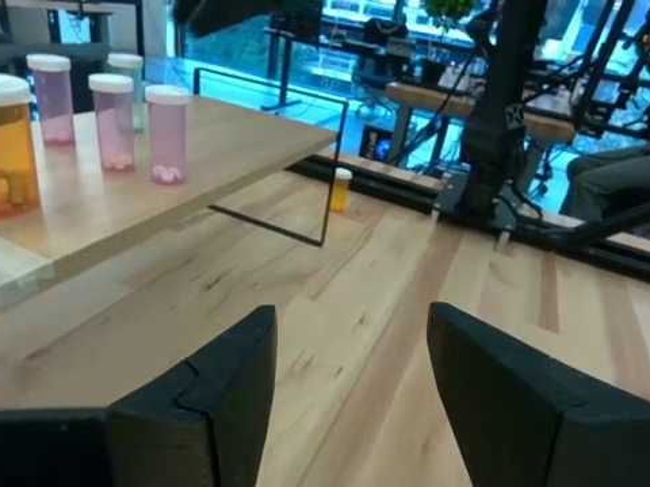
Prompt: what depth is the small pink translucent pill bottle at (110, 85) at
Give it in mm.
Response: 279 millimeters

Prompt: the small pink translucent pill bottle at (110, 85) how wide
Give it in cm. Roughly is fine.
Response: 2 centimeters

